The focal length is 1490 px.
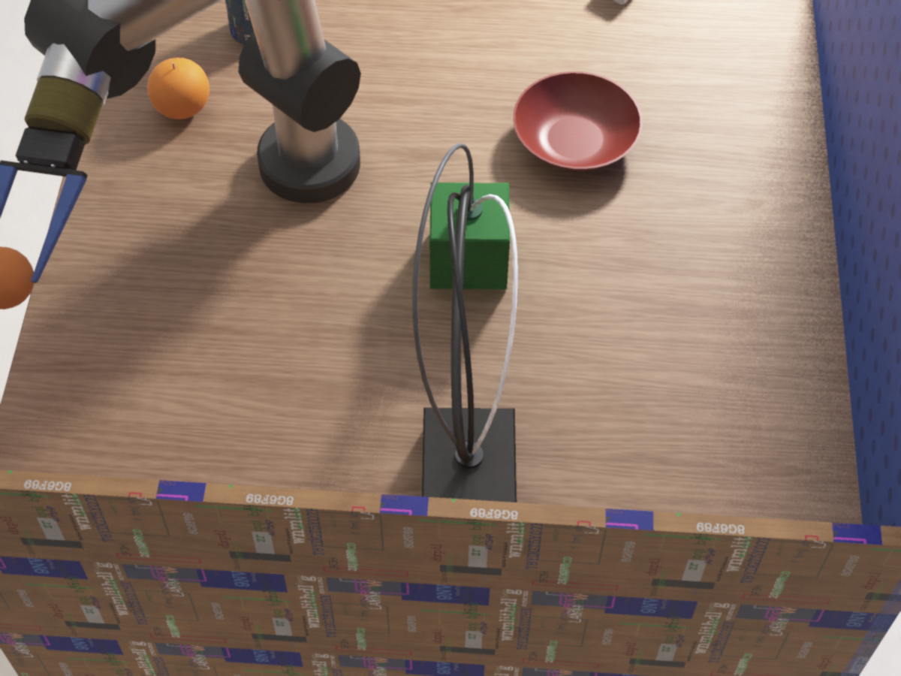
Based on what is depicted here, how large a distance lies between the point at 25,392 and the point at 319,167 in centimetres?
44.4

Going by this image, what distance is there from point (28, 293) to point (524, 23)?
2.661 feet

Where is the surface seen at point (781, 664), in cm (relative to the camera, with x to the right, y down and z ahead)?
(36.7, 36.1, 164.6)

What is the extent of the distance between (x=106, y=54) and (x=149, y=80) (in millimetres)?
298

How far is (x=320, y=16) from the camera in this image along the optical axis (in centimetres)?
202.5

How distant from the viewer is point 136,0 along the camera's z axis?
1562mm

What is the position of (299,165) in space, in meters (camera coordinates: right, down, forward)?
(-0.184, -0.211, 1.822)

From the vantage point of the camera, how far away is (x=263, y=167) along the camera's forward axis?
6.014ft

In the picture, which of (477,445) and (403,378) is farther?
(403,378)

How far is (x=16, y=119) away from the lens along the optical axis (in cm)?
313.0

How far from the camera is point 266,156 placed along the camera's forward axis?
1.841 metres

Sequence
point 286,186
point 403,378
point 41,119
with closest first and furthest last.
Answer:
point 41,119 < point 403,378 < point 286,186

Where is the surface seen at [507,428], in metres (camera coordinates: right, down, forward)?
(0.062, 0.098, 1.613)

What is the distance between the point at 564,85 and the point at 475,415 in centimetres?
52.2

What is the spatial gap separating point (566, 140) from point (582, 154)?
0.097ft

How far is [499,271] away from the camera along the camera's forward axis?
5.715 feet

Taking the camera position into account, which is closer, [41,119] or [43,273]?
[41,119]

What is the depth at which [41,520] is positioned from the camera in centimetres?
146.7

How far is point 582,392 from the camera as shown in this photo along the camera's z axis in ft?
5.562

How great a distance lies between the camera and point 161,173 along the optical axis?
1.870m

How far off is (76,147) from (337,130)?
1.264 ft

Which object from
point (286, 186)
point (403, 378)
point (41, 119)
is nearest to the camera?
point (41, 119)
